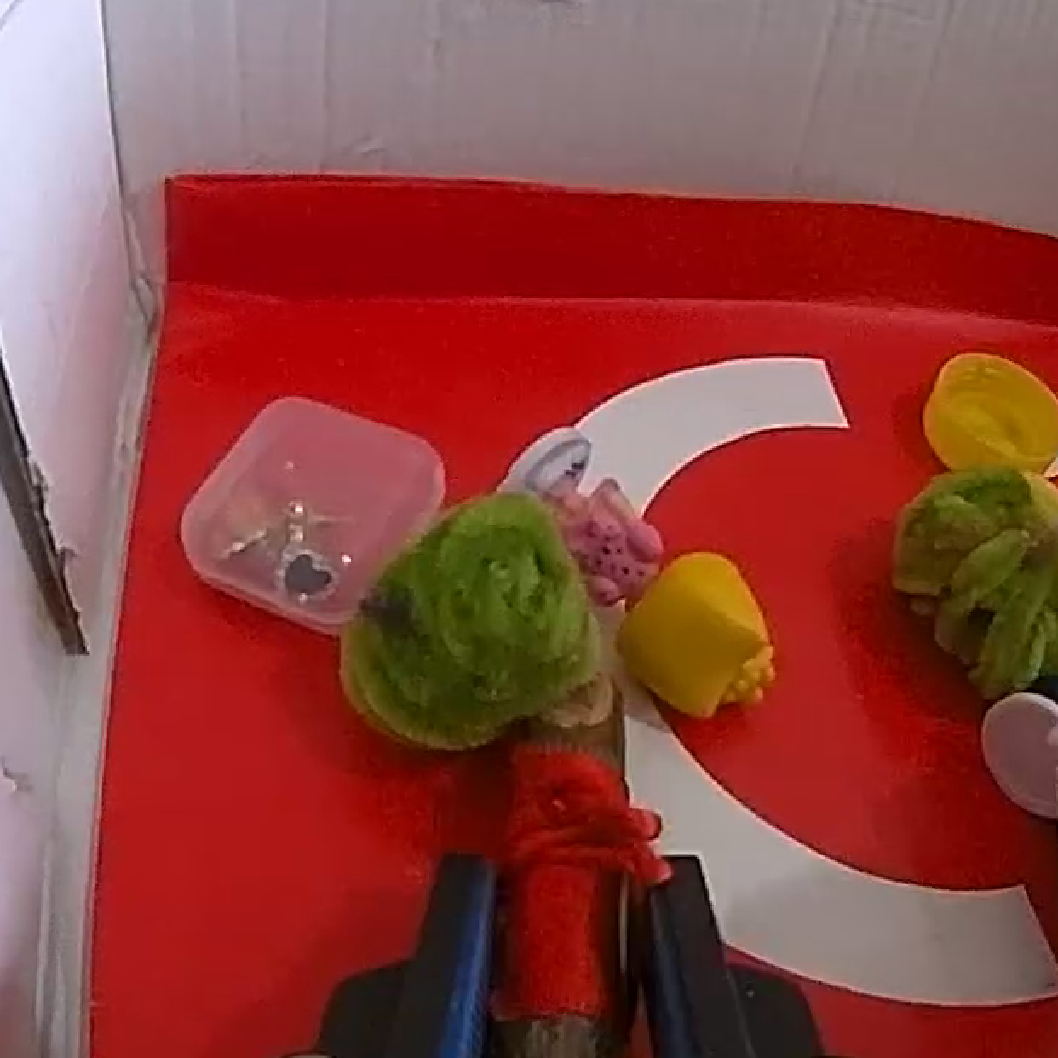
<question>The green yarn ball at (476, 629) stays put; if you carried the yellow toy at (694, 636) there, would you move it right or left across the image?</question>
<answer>Left</answer>
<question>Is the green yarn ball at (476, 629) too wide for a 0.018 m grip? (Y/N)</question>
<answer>Y</answer>
